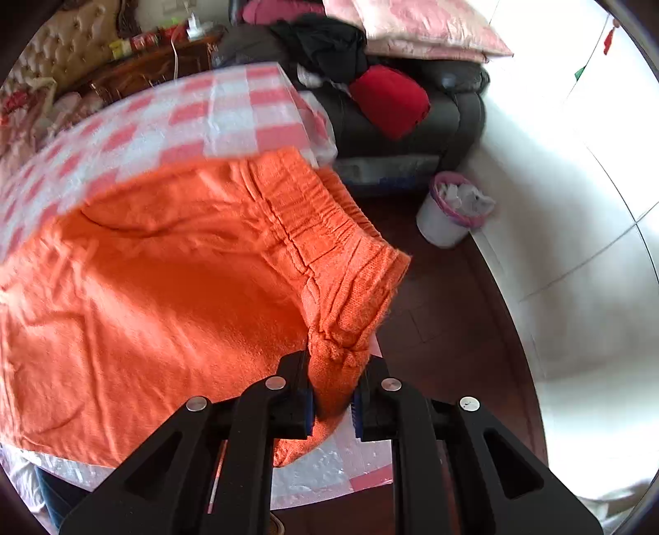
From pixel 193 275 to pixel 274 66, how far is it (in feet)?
1.199

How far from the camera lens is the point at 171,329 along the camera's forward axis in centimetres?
11.6

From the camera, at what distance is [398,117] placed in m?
0.499

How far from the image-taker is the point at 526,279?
696 mm

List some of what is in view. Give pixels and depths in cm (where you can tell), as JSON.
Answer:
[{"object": "elastic waistband", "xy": [350, 264]}, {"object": "white bin", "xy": [449, 214], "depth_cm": 70.3}, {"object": "orange pants", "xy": [164, 296], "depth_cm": 12.1}]

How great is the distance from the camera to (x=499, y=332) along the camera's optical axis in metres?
0.803

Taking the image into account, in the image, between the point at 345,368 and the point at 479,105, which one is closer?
the point at 345,368

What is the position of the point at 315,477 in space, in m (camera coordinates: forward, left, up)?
(0.116, 0.011, -0.123)

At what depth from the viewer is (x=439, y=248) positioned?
90.2 centimetres

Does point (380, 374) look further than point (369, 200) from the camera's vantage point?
No

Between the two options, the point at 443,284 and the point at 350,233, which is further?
the point at 443,284

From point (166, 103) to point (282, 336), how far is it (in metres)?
0.351

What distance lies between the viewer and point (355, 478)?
4.59 inches

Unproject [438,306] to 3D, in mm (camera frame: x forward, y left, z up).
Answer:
(807, -359, -112)

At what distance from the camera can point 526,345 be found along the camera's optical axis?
0.745m

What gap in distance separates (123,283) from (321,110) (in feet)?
1.619

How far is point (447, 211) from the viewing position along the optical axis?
0.701 meters

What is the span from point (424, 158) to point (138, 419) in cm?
82.5
